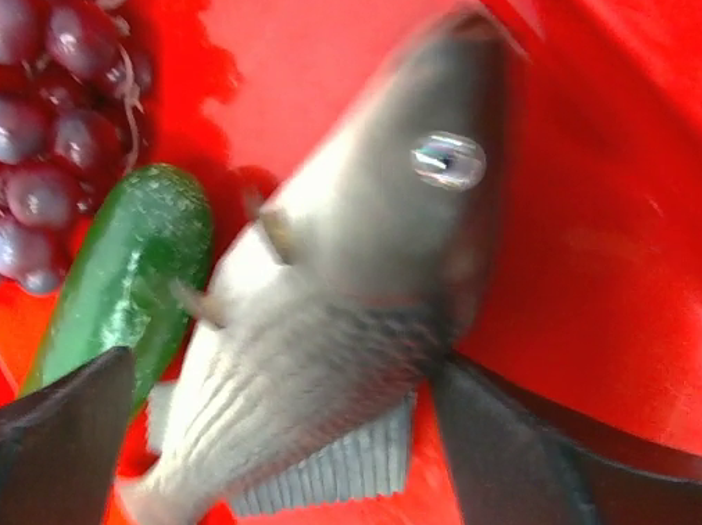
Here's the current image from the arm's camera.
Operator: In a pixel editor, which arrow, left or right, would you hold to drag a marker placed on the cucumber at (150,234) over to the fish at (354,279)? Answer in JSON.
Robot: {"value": "right"}
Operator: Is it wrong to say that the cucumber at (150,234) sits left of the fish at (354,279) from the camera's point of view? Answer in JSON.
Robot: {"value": "no"}
